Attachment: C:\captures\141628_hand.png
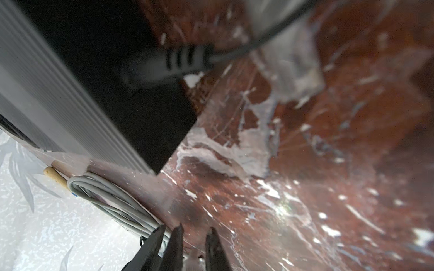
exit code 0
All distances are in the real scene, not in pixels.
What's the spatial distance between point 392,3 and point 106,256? 85.4cm
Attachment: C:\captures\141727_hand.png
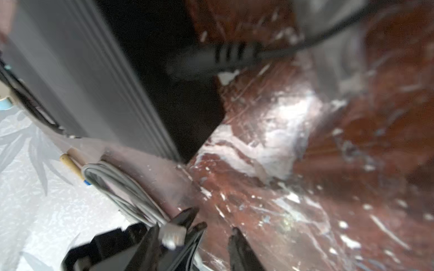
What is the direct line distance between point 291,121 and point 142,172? 17.2cm
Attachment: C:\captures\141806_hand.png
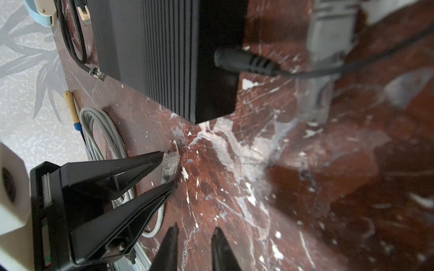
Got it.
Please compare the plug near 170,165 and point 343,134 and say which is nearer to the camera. point 343,134
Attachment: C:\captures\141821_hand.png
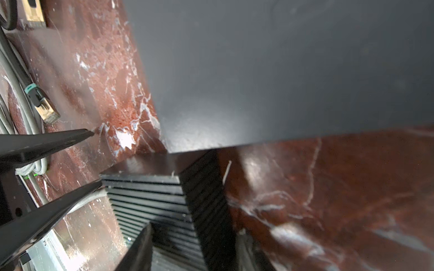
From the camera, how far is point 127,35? 10.0cm
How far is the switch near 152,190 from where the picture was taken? 8.3cm
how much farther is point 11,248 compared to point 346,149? 3.1cm
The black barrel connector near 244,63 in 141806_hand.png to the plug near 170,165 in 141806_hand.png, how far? 11.4cm
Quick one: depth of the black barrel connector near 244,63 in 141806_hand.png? 7.0cm
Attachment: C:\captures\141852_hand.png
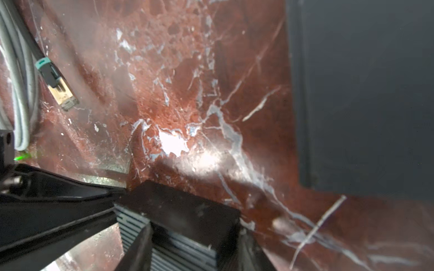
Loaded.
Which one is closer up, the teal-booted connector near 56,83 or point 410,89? point 410,89
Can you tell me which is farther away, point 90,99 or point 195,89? point 90,99
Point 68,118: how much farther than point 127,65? 4.8cm
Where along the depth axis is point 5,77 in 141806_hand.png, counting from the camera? 46.2cm
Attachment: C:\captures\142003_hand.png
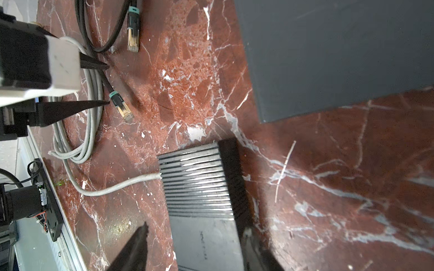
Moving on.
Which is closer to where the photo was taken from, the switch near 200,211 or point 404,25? point 404,25
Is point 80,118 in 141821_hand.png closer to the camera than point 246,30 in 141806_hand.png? no
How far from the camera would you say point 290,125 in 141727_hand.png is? 6.8cm
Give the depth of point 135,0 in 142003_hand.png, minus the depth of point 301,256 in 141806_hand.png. 9.3cm
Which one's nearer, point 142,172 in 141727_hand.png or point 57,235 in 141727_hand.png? point 142,172 in 141727_hand.png
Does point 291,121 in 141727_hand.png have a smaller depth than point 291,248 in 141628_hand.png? yes
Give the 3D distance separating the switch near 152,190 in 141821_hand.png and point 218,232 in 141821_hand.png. 3.5cm
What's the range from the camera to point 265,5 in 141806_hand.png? 7.7cm
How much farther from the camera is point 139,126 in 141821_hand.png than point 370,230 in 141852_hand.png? 3.9cm
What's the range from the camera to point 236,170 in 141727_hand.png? 10.3cm
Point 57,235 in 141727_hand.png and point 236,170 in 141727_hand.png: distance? 73.6cm
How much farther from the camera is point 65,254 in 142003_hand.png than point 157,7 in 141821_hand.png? 30.9cm
